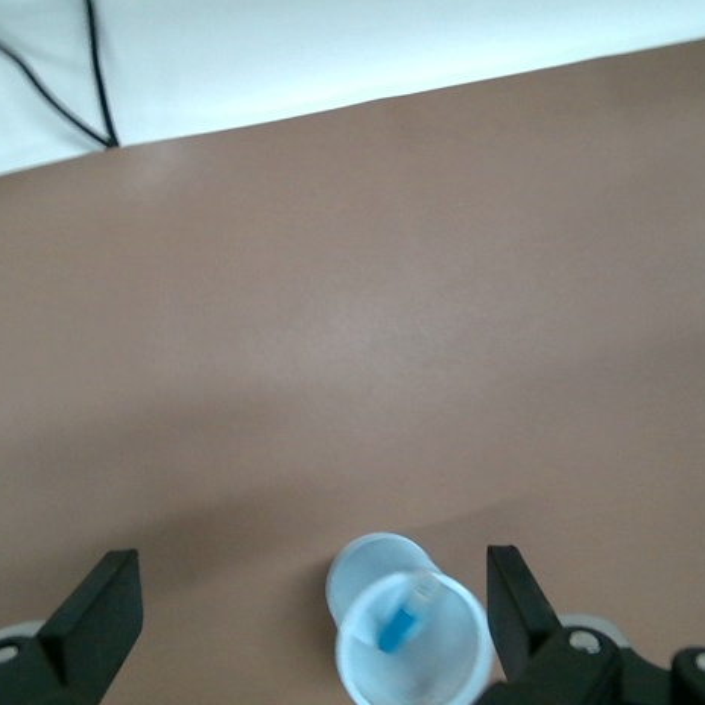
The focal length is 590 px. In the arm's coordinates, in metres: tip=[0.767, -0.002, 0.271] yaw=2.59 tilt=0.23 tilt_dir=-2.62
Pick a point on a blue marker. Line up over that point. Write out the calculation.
Blue marker: at (404, 622)
Where the gripper would land: (294, 457)
Error right in the image: about 0.073 m
Error up in the image: about -0.110 m
Image right, in the arm's axes = (cos(yaw), sin(yaw)) = (cos(2.59), sin(2.59)) = (-0.852, 0.524)
Image up, in the arm's axes = (-sin(yaw), cos(yaw)) = (-0.524, -0.852)
Move = error right * image right + error up * image up = 0.073 * (-0.852, 0.524) + (-0.110) * (-0.524, -0.852) = (-0.005, 0.132) m
New position = tip + move = (0.767, -0.002) + (-0.005, 0.132) = (0.762, 0.130) m
Length of the move = sqrt((-0.005)^2 + 0.132^2) = 0.132 m
Already lined up (within 0.02 m)? 0.132 >= 0.02, so no
